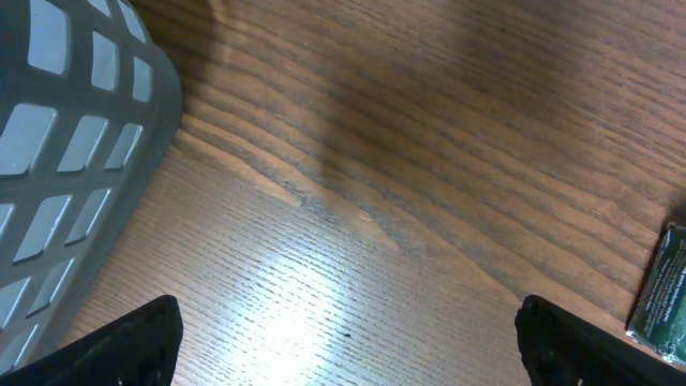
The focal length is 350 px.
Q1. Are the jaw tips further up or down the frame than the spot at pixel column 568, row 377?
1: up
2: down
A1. 1

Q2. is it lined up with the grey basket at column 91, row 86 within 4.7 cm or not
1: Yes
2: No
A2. 2

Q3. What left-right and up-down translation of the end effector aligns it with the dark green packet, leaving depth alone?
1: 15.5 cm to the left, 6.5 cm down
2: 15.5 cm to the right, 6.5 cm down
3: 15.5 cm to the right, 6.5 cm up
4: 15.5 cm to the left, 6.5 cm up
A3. 2

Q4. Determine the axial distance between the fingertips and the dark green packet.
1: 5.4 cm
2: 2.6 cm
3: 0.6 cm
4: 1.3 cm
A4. 1

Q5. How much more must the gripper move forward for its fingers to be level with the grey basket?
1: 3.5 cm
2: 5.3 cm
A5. 2

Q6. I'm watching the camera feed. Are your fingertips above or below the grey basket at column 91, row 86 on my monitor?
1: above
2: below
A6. 2

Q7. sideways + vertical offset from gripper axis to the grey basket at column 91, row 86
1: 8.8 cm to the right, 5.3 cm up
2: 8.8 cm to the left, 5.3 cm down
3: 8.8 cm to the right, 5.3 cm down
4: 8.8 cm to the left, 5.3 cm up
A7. 4

